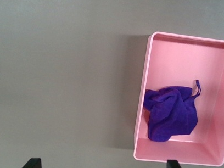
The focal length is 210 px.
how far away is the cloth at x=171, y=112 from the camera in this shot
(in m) 0.579 m, roughly.
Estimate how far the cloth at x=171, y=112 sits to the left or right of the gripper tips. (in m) Maybe 0.154 m to the right.
